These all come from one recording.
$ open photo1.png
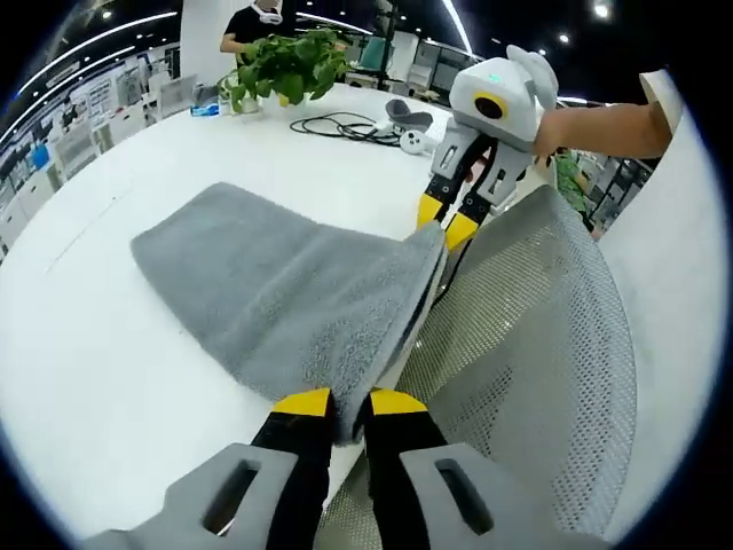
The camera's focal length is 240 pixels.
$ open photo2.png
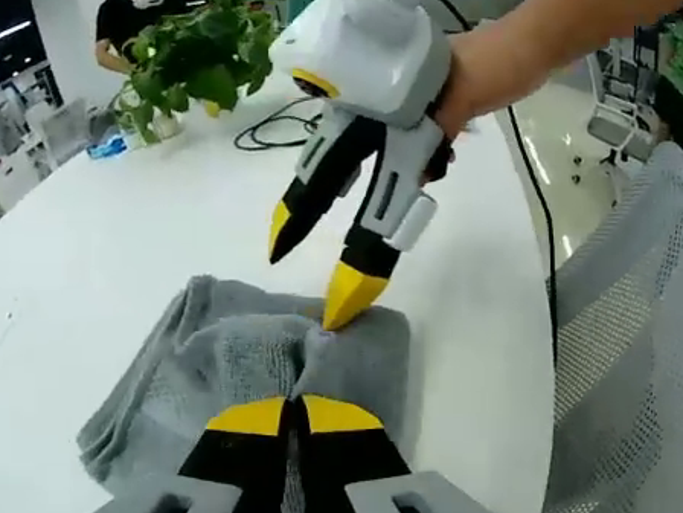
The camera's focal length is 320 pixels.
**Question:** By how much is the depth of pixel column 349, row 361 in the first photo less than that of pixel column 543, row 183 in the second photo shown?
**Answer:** 169.2 cm

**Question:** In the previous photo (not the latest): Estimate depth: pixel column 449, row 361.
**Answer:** 19.5 cm

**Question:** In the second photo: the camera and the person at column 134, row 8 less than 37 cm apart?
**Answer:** no

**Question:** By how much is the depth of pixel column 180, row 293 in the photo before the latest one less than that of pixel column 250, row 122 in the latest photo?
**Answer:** 42.2 cm

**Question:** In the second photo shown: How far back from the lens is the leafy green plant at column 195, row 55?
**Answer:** 45.5 cm

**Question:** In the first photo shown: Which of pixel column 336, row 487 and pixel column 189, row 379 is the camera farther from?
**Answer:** pixel column 189, row 379

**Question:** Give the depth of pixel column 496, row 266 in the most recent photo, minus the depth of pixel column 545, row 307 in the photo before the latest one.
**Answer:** 12.7 cm

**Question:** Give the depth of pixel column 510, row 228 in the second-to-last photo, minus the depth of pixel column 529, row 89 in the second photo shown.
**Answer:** 8.5 cm

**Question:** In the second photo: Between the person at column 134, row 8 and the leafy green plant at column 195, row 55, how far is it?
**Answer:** 112.0 cm

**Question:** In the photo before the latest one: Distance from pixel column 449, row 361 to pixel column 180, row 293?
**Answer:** 27.2 cm

